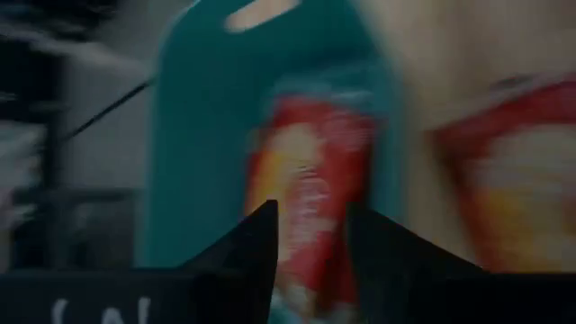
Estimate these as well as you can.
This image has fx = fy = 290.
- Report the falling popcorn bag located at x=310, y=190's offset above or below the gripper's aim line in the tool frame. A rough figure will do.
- Shift 0.03 metres down.
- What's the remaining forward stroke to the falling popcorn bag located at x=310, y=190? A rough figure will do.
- Around 0.08 metres forward.
